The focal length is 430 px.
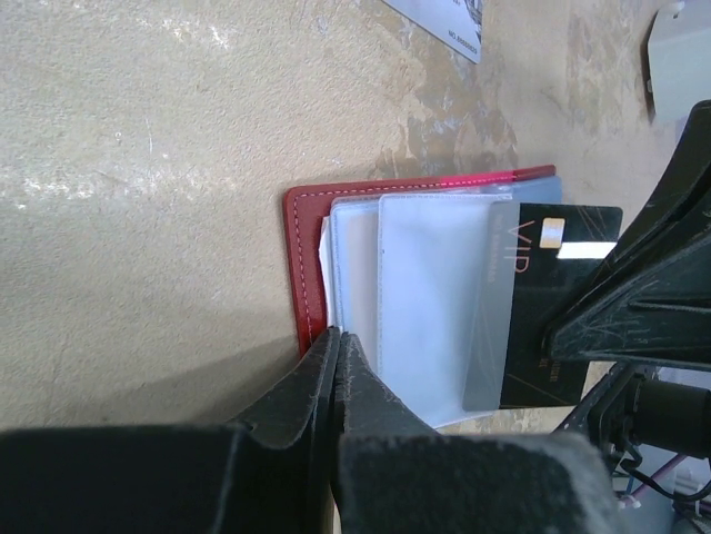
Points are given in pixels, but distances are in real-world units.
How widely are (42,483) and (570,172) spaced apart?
0.340 meters

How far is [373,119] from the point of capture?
0.165 meters

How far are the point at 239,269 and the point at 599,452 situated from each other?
35.9 cm

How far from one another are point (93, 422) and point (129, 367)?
14 mm

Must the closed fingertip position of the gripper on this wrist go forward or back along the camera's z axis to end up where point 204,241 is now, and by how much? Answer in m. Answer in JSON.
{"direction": "back", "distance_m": 0.028}

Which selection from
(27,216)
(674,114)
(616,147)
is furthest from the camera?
(674,114)

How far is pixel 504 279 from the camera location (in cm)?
16.4

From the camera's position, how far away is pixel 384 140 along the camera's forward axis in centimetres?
17.1

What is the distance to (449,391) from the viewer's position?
17.3cm

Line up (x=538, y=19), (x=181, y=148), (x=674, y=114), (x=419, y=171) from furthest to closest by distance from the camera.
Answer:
(x=674, y=114) > (x=538, y=19) > (x=419, y=171) > (x=181, y=148)

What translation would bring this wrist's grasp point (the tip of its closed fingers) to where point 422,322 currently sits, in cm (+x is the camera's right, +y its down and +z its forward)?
(3.1, -0.5, 1.4)

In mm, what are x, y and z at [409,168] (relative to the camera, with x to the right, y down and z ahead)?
(20, -43, 182)

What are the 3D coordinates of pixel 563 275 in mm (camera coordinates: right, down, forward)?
(76, 2, 163)

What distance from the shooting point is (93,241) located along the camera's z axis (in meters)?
0.101

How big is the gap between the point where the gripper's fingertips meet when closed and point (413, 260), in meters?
0.039

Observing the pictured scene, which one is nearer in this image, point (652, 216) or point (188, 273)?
point (188, 273)

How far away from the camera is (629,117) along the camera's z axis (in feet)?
1.363

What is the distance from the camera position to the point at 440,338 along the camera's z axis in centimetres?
16.7

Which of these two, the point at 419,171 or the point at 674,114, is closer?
the point at 419,171

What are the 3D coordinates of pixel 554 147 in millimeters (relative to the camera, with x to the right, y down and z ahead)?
(129, -83, 289)

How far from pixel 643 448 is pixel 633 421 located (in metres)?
0.047

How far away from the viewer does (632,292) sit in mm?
157

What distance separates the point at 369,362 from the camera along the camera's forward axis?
0.513 feet

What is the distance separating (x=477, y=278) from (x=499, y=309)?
0.015 metres

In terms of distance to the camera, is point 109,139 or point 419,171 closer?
point 109,139

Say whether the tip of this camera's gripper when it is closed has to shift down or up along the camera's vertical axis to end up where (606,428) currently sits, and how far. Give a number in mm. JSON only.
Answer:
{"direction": "down", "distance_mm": 111}

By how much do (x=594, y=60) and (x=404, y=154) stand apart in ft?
0.846
